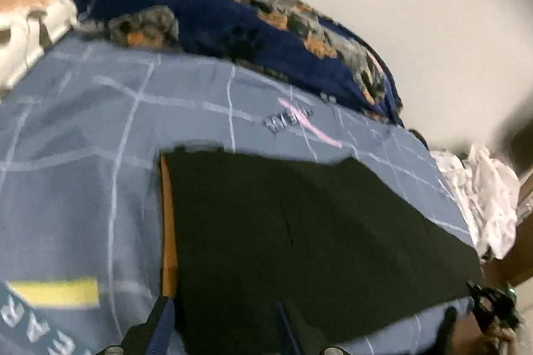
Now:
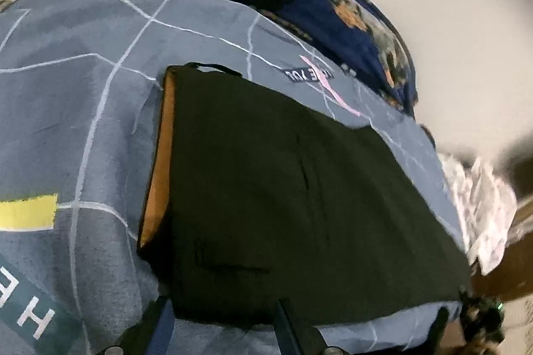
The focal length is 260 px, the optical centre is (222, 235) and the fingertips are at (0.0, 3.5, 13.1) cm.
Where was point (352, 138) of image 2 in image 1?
[332, 177]
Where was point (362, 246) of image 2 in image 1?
[349, 275]
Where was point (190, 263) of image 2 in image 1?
[200, 315]
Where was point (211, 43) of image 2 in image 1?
[195, 112]
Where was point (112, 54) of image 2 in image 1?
[112, 143]
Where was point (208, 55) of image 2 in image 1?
[194, 127]
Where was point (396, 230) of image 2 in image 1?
[385, 250]
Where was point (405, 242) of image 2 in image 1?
[396, 259]
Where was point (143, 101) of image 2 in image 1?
[145, 188]
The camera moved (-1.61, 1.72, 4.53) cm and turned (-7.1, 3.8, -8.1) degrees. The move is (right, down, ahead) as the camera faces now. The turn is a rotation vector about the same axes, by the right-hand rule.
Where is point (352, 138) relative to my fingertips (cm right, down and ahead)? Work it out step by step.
Same point in image 1: (332, 177)
Lens distortion: too large to triangulate
Estimated depth ≈ 26.1 cm
Right of the camera ≈ 15.1 cm
Down from the camera ≈ -11.3 cm
From the fingertips = (right, down, depth) − fingertips = (15.1, -11.3, 26.1) − (0.0, 3.5, 13.1) = (15.1, -14.8, 13.0) cm
Between the fingers? no
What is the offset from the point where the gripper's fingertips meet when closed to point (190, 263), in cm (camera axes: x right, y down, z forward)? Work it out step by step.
Same point in image 1: (200, 315)
Lens distortion: too large to triangulate
Estimated depth ≈ 13.2 cm
Right of the camera = (x − centre x) × depth / focal length = (190 − 222) × 13.2 / 260 = -1.6 cm
Down from the camera = (y − centre y) × depth / focal length = (263 − 235) × 13.2 / 260 = 1.4 cm
From the fingertips = (right, down, depth) − fingertips = (-1.6, 1.4, 13.2) − (0.0, 3.5, 13.1) = (-1.6, -2.1, 0.1) cm
Between the fingers? no
